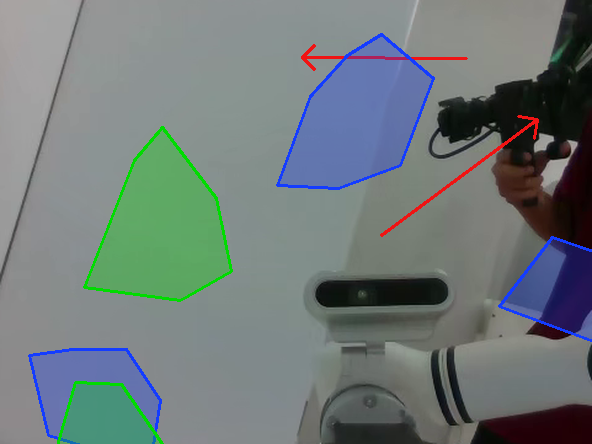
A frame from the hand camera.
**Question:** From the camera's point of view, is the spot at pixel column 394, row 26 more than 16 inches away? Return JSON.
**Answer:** {"answer": true}

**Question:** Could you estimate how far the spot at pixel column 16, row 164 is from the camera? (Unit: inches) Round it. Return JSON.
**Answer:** {"answer_in": 35}

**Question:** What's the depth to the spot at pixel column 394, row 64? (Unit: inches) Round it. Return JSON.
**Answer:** {"answer_in": 37}

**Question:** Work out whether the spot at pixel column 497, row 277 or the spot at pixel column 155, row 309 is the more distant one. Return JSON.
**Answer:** {"answer": "spot at pixel column 497, row 277"}

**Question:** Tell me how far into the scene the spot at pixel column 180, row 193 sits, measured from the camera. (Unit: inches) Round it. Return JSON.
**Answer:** {"answer_in": 36}

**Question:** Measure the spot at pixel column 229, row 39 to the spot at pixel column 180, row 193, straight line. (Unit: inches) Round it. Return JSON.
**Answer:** {"answer_in": 8}

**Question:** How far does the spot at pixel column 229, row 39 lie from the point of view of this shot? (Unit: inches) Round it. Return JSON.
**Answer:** {"answer_in": 37}

